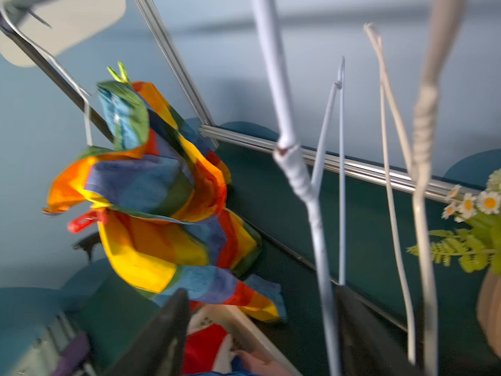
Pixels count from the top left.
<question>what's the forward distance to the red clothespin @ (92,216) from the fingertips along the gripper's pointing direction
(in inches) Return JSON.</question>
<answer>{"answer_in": 5.5}</answer>
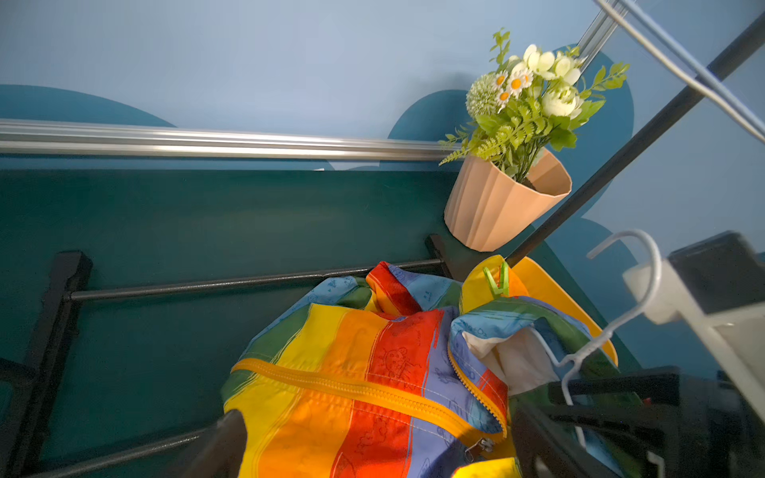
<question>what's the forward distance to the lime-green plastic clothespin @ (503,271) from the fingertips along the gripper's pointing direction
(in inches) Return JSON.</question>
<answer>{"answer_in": 9.5}</answer>
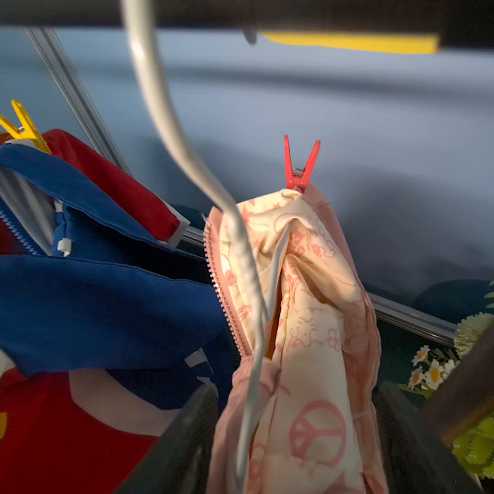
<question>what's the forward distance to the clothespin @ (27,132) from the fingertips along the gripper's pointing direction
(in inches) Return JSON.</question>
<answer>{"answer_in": 10.0}</answer>
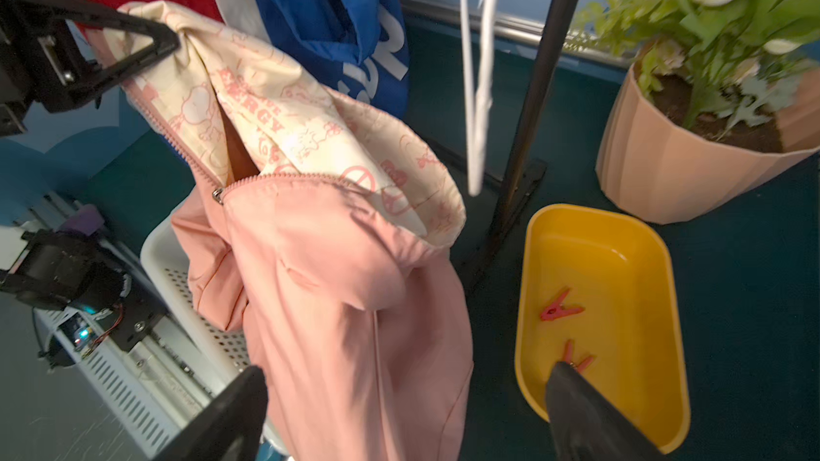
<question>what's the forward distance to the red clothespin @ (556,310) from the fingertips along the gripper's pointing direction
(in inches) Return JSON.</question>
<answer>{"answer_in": 10.6}</answer>
